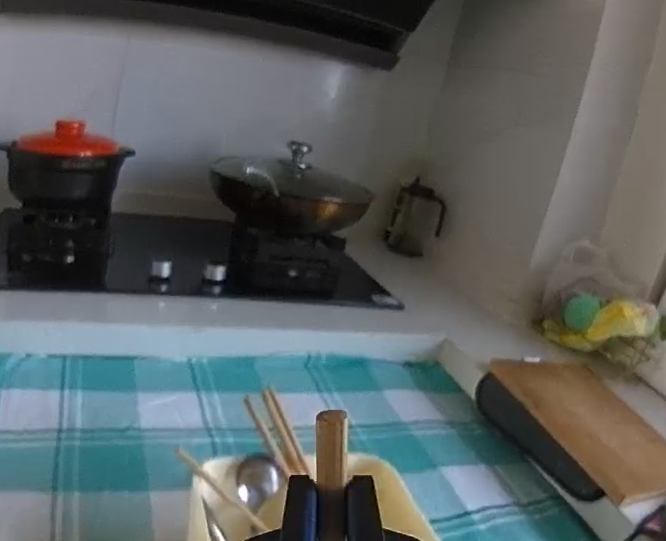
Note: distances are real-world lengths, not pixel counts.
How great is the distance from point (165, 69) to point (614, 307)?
3.405ft

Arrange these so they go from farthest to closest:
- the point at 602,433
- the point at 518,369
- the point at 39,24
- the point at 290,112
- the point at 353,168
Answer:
the point at 353,168 → the point at 290,112 → the point at 39,24 → the point at 518,369 → the point at 602,433

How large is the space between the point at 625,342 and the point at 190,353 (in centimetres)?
79.3

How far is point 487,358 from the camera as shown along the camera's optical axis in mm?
834

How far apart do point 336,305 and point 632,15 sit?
0.859 meters

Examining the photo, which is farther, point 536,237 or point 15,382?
point 536,237

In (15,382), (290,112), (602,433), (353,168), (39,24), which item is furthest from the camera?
(353,168)

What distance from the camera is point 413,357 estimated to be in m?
0.866

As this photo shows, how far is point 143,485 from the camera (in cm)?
47.2

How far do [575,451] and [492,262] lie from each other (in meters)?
0.574

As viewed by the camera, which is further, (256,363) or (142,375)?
(256,363)

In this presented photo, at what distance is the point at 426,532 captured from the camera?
34.5 cm

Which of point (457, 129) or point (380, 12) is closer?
point (380, 12)

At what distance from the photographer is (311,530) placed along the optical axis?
0.302ft

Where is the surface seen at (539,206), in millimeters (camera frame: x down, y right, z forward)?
(-138, 409, 1001)

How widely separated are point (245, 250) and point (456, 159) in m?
0.584

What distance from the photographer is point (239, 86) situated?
116.9 centimetres

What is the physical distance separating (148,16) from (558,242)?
3.111ft

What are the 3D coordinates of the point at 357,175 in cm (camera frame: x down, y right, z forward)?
(-24.7, 6.3, 135.7)

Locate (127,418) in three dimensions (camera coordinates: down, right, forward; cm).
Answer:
(16.6, -23.9, 56.4)

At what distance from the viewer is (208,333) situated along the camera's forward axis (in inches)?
28.17

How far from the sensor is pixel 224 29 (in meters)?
1.025

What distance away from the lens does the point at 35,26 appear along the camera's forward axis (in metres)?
0.935
